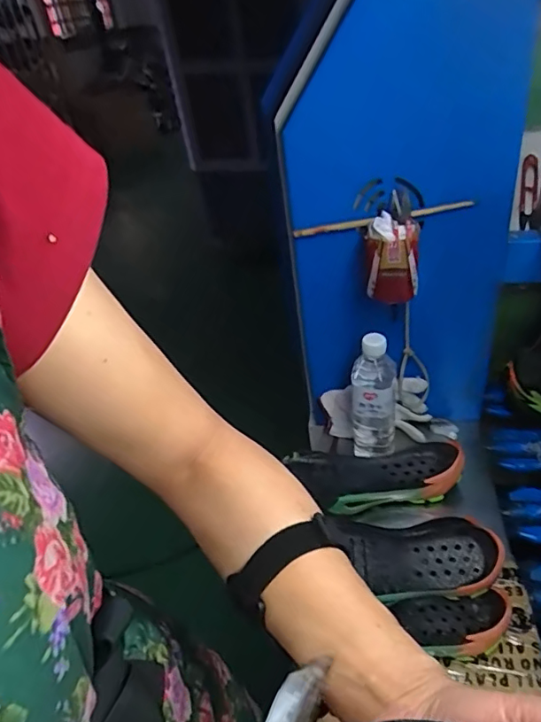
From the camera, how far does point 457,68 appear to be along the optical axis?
0.70m

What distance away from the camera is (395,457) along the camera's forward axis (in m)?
0.75

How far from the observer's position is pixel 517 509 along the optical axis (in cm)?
70.9

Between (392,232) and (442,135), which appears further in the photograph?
(442,135)

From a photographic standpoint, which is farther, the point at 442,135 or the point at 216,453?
the point at 442,135

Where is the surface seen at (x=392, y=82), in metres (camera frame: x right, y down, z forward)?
(0.190, -0.403, 0.828)

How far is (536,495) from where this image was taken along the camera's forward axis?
727 mm

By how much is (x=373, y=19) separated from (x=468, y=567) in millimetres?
742

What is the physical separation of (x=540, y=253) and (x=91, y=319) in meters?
0.60

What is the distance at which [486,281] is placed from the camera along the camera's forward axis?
0.76 m

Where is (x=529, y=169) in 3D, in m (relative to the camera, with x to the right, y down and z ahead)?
(0.331, -0.238, 0.665)

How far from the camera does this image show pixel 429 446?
753mm

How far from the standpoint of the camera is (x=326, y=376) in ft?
2.73

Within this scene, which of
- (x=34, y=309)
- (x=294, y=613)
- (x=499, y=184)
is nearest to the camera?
(x=34, y=309)

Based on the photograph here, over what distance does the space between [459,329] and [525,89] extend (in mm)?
362

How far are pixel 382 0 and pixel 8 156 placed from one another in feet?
2.25

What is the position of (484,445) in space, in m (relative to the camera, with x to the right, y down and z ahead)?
(0.359, 0.141, 0.826)

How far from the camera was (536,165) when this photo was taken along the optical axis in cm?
65.9

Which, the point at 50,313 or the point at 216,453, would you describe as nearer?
the point at 50,313

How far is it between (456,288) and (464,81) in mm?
273

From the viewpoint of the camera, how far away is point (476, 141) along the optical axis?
0.77 meters

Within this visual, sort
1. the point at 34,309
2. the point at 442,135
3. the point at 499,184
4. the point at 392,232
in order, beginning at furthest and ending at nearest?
the point at 442,135, the point at 499,184, the point at 392,232, the point at 34,309

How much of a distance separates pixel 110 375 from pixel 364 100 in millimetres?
802
